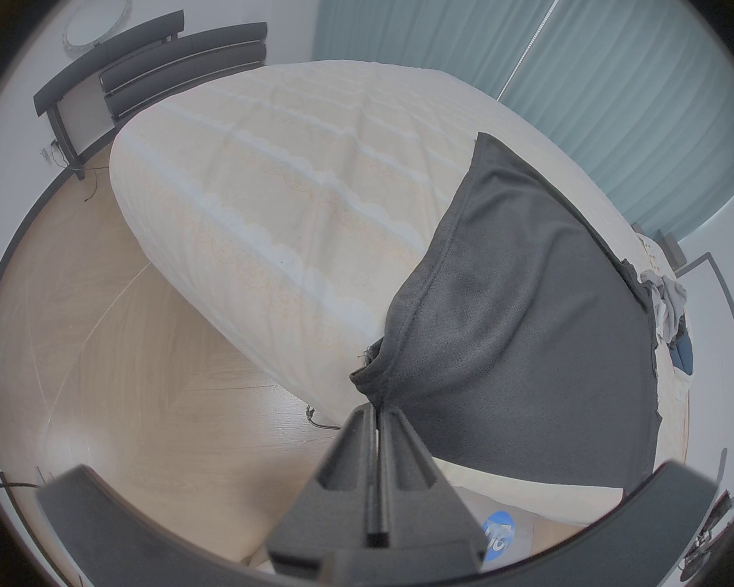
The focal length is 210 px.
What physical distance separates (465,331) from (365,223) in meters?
0.10

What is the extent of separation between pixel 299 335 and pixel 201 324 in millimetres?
485

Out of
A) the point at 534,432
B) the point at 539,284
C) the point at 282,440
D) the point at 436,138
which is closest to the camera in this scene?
the point at 534,432

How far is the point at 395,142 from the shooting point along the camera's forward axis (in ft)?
0.69

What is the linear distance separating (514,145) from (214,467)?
3.212 feet

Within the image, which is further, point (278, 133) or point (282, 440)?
point (282, 440)

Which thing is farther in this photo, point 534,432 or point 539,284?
point 539,284

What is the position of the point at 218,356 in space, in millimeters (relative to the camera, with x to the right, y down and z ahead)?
(-340, 140, 416)

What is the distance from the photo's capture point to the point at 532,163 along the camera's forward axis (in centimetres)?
33.8

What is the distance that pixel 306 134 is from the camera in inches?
7.18

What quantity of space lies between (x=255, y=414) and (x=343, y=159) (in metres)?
0.49

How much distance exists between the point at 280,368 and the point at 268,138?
0.678 feet

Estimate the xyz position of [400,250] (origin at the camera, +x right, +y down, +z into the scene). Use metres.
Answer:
(0.023, -0.030, 0.146)

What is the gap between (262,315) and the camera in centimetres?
11.8

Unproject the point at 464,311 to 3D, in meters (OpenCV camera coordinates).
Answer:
(0.062, 0.012, 0.128)

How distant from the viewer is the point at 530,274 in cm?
15.3

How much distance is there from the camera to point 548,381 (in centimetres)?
12.4

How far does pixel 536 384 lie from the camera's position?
4.73 inches

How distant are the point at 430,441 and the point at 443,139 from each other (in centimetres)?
34.8

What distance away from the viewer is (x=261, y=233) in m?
0.13

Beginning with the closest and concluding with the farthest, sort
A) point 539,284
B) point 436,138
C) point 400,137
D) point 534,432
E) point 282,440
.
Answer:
1. point 534,432
2. point 539,284
3. point 400,137
4. point 436,138
5. point 282,440

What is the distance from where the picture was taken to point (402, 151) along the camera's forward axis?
8.03 inches

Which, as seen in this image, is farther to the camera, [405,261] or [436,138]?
[436,138]
